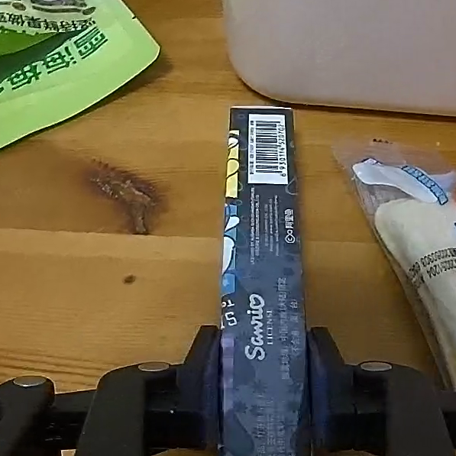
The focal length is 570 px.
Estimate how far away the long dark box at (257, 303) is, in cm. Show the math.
True size ≈ 2.2 cm
Edges: (221, 303), (304, 303)
Size in the image = 304 - 221 = 83 px
Depth = focal length · true size / size in the image = 570 · 2.2 / 83 = 15.1 cm
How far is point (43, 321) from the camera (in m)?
0.18
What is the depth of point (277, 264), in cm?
15.4
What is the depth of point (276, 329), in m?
0.14
